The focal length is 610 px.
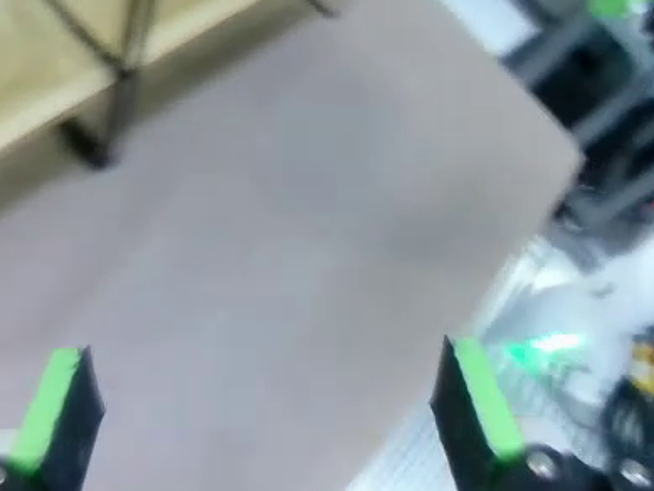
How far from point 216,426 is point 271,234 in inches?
8.50

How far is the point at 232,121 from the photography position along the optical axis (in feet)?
2.27

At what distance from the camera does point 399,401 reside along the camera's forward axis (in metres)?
0.66

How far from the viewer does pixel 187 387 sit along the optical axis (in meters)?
0.56

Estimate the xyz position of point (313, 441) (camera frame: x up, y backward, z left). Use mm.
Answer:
(-199, -600, 10)

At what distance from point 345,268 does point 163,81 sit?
0.30m

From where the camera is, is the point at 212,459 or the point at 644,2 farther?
the point at 212,459

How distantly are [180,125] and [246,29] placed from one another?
18.2cm

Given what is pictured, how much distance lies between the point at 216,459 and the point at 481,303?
0.38 metres

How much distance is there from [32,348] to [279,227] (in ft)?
0.96

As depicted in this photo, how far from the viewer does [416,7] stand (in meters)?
0.91

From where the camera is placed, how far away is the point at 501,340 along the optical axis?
0.93 m

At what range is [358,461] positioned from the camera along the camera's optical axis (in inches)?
24.10

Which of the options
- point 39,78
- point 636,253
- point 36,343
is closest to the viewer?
point 39,78

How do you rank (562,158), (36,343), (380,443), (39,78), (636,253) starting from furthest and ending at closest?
(562,158) > (636,253) > (380,443) > (36,343) > (39,78)

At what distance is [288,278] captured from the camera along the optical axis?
65.3 centimetres

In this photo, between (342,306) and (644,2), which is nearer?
(644,2)

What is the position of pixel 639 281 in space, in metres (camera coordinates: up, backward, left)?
(-0.057, -0.776, -0.437)

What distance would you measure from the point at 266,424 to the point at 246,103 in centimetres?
37.1

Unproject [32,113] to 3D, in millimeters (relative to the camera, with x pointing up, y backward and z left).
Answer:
(101, -427, 228)

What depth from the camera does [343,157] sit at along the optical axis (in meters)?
0.74

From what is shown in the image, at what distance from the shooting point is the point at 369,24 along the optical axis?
85.0cm

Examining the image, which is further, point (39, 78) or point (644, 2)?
point (39, 78)
